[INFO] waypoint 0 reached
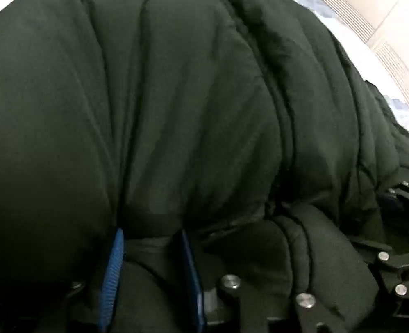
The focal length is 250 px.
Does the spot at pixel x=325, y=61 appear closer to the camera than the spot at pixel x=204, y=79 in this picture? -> no
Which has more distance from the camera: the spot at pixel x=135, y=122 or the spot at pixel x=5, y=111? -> The spot at pixel x=135, y=122 is the more distant one.
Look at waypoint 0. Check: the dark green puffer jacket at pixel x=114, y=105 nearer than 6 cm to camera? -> no
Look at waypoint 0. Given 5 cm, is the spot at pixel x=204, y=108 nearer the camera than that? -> no
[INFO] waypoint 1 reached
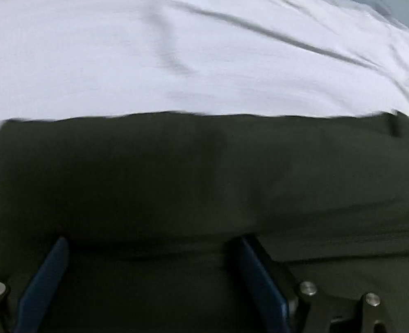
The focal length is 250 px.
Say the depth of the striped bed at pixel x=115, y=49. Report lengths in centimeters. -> Its depth is about 21.2 cm.
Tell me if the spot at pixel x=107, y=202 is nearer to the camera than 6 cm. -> no
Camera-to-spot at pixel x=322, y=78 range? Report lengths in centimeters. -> Looks like 22.9 cm.
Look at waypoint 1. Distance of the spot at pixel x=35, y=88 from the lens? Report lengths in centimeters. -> The spot at pixel x=35, y=88 sits about 19.2 cm away.
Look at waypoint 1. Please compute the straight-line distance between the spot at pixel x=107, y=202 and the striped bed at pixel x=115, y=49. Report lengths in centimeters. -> Straight line: 16.5 cm.
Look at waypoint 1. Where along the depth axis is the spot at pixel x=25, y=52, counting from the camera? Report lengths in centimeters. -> The camera is 20.2 cm from the spot at pixel x=25, y=52.
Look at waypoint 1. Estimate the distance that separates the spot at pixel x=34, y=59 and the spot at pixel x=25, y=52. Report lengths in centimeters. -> Around 2.0 cm.
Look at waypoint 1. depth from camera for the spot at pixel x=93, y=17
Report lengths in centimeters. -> About 22.3 cm.
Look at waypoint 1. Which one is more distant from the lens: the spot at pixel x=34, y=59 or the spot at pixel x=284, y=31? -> The spot at pixel x=284, y=31 is further.
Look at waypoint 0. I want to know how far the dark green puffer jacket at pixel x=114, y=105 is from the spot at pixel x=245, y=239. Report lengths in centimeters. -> My estimate is 7.9 cm.
